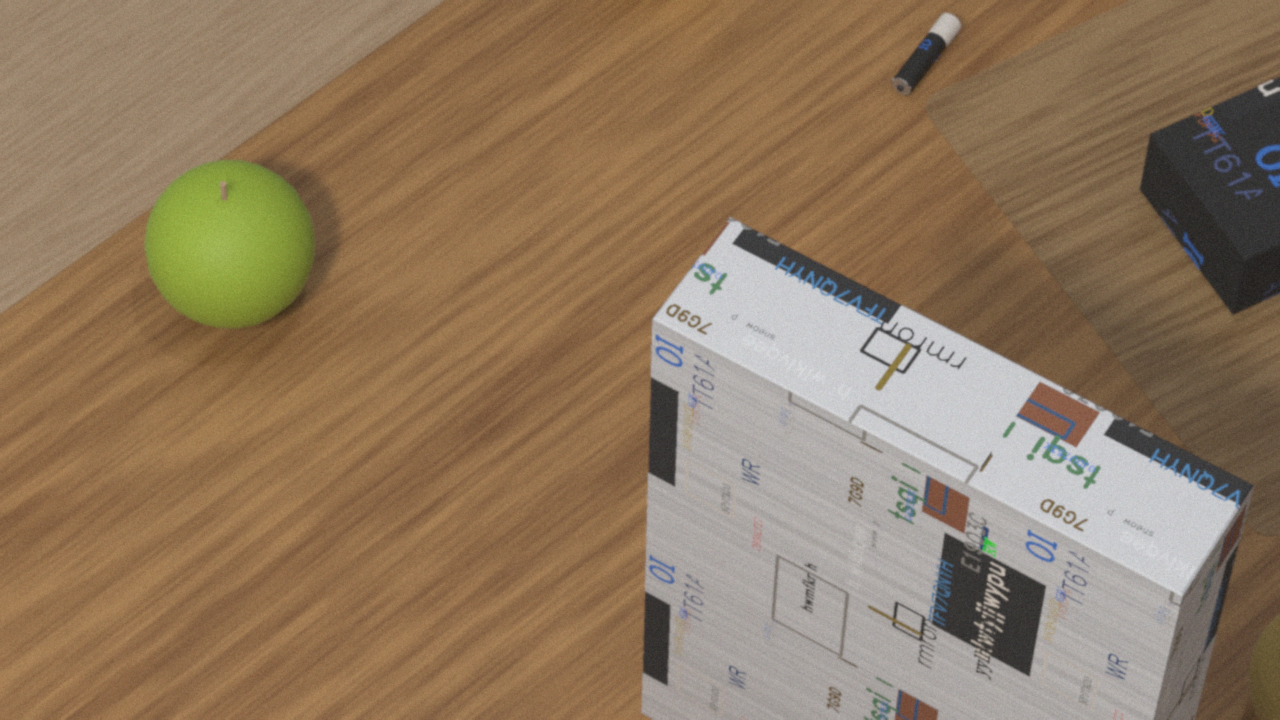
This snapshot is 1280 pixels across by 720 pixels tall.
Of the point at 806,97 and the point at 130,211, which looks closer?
the point at 806,97

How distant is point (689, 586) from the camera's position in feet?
5.178

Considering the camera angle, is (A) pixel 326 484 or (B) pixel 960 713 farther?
(A) pixel 326 484

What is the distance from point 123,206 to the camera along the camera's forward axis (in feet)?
8.587

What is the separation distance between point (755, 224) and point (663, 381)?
1.145ft

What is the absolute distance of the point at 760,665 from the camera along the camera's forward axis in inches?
62.73

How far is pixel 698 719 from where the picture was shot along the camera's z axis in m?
1.656

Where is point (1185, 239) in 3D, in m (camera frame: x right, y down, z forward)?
(0.234, -0.052, 1.805)

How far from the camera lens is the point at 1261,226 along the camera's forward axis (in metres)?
1.767

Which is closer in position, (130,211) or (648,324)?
(648,324)

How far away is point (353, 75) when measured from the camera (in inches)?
73.17

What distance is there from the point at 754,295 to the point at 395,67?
17.58 inches

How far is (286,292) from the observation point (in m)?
1.752

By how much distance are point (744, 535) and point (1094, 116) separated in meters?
0.402

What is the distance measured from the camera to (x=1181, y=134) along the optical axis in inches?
70.60

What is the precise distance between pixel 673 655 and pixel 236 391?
0.250 meters

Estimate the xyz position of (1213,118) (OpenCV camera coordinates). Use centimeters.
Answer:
(24.5, -10.3, 179.8)
